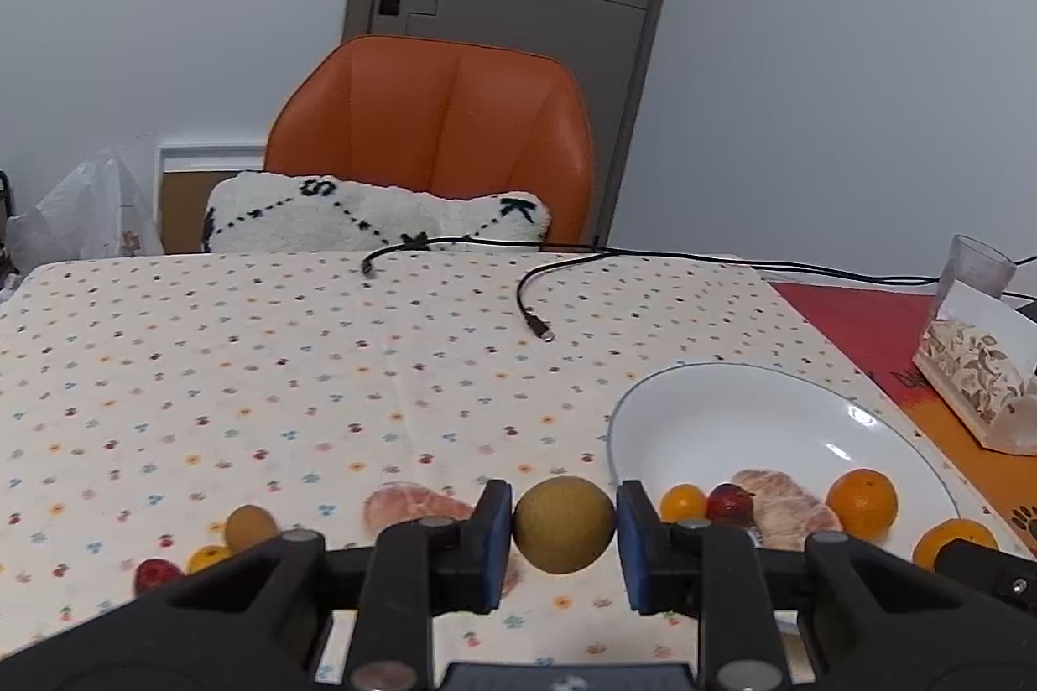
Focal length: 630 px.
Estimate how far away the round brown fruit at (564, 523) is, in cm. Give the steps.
Real span: about 2.4 cm
Opposite edges: (564, 475), (564, 574)
Apparent span = 574 - 475 = 99 px
Distance from the camera = focal length * real span / apparent span = 630 * 2.4 / 99 = 15.3 cm
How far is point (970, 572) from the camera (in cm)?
16.4
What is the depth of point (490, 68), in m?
0.85
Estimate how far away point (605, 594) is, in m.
0.26
